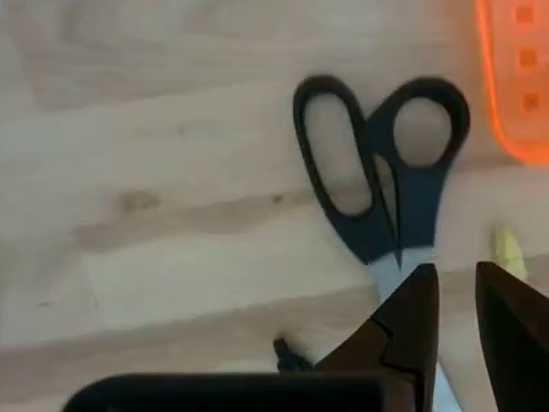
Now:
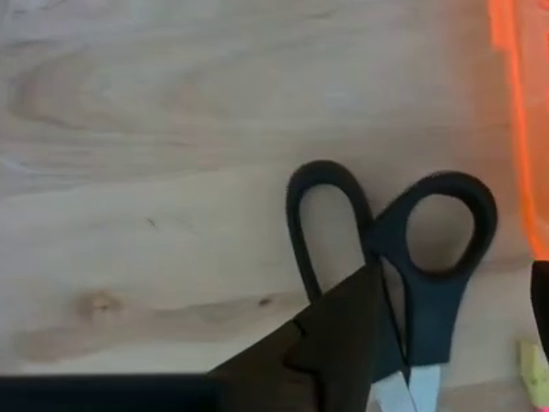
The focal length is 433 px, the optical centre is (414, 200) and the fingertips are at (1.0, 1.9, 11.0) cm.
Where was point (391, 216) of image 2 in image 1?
[380, 118]
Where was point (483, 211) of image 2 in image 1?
[458, 113]
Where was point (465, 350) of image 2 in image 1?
[447, 232]
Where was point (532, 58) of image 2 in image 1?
out of view
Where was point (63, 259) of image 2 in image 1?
[107, 164]
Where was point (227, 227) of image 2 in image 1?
[242, 135]
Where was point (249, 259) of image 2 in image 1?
[264, 162]
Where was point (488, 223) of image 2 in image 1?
[463, 123]
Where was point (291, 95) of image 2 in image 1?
[292, 18]
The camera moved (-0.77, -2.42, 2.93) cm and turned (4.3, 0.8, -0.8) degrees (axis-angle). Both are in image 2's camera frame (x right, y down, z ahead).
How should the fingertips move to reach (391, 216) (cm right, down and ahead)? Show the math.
Same point in image 1: (380, 118)
Lens distortion: small
Corrected for the turn = (380, 118) rotated by (-4.3, -0.8, 0.8) degrees = (375, 151)
Disparity in y = 151 - 216 = -65 px
Pixels from centre = 151 - 200 = -49 px
Depth = (focal length * move down - pixels from centre * move ahead) / disparity = (433 * (-2.42) - (-49) * 2.93) / (-65) = (-1047.86 - (-143.57)) / (-65) = -904.29 / (-65) = 13.9 cm
Right of the camera = (x - centre x) * depth / focal length = (391 - 414) * 13.9 / 433 = -0.7 cm
Down from the camera = (y - centre y) * depth / focal length = (216 - 200) * 13.9 / 433 = 0.5 cm
Offset = (right, down, depth) - fingertips = (-0.7, 0.5, 13.9) - (1.0, 1.9, 11.0) = (-1.7, -1.4, 2.9) cm
If I closed now, would that point be between the fingertips? no
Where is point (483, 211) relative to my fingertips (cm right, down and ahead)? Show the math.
Same point in image 1: (458, 113)
Lens distortion: small
Corrected for the turn = (458, 113) rotated by (-4.3, -0.8, 0.8) degrees = (452, 147)
Disparity in y = 147 - 211 = -64 px
Pixels from centre = 147 - 200 = -53 px
Depth = (focal length * move down - pixels from centre * move ahead) / disparity = (433 * (-2.42) - (-53) * 2.93) / (-64) = (-1047.86 - (-155.29)) / (-64) = -892.57 / (-64) = 13.9 cm
Right of the camera = (x - centre x) * depth / focal length = (483 - 414) * 13.9 / 433 = 2.2 cm
Down from the camera = (y - centre y) * depth / focal length = (211 - 200) * 13.9 / 433 = 0.4 cm
Offset = (right, down, depth) - fingertips = (2.2, 0.4, 13.9) - (1.0, 1.9, 11.0) = (1.2, -1.5, 2.9) cm
If I closed now, would that point be between the fingertips? no
